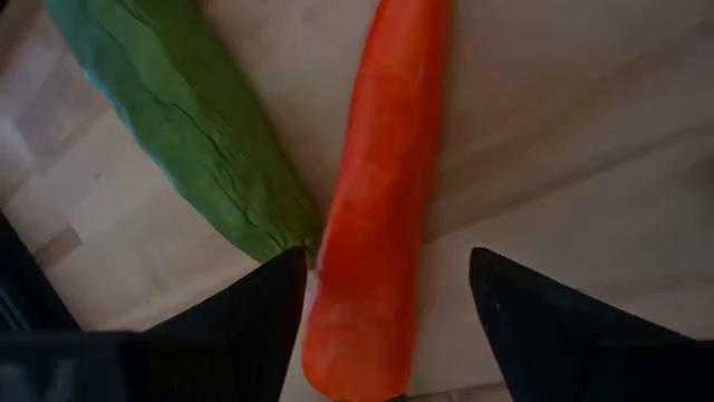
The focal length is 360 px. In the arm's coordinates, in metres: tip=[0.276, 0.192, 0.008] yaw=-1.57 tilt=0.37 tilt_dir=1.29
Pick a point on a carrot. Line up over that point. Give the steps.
Carrot: pixel (373, 190)
Going straight down, the gripper lands at: (392, 267)
Error right in the picture ~ -0.006 m
Error up in the picture ~ 0.023 m
Picture right, in the arm's axes = (cos(yaw), sin(yaw)) = (cos(-1.57), sin(-1.57)) = (0.001, -1.000)
Picture up, in the arm's axes = (-sin(yaw), cos(yaw)) = (1.000, 0.001)
Move = error right * picture right + error up * picture up = -0.006 * (0.001, -1.000) + 0.023 * (1.000, 0.001) = (0.023, 0.006) m
Target = tip + move = (0.276, 0.192) + (0.023, 0.006) = (0.299, 0.198) m
Distance to move = sqrt(0.023**2 + 0.006**2) = 0.024 m
Lined up before the move (within 0.02 m)? 0.024 >= 0.02, so no
